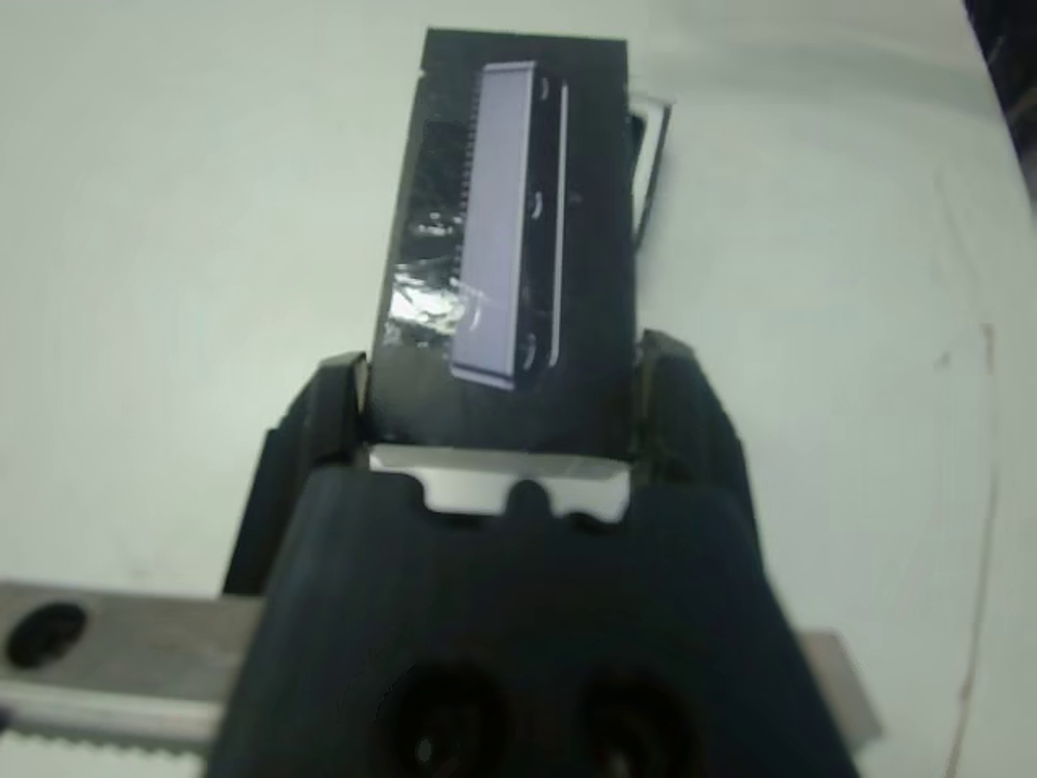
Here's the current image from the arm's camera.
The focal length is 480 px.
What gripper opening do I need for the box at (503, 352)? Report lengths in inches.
roughly 2.1 in

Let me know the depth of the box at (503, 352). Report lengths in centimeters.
roughly 9.8 cm

